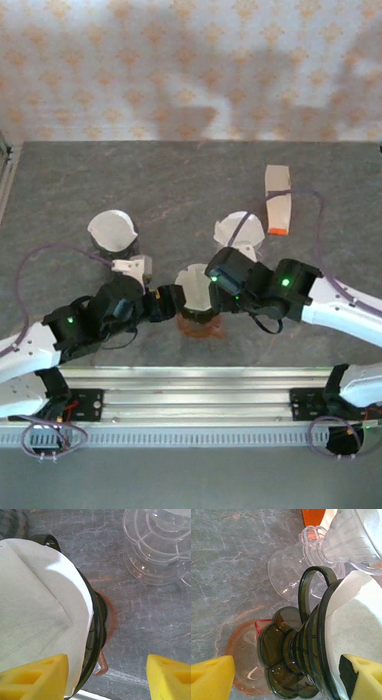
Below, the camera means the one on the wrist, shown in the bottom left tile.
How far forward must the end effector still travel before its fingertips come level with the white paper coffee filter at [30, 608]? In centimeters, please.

4.9

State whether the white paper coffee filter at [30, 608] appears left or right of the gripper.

left

